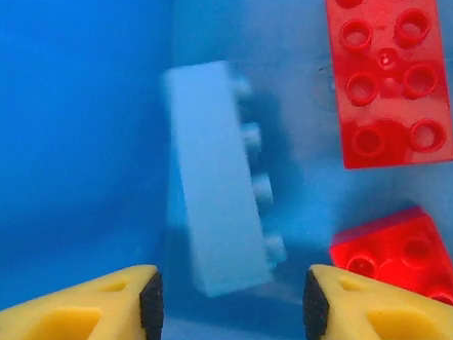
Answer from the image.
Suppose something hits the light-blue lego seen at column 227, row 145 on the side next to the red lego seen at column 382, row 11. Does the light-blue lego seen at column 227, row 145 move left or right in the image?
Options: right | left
left
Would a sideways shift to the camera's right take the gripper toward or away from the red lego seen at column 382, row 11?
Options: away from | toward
toward
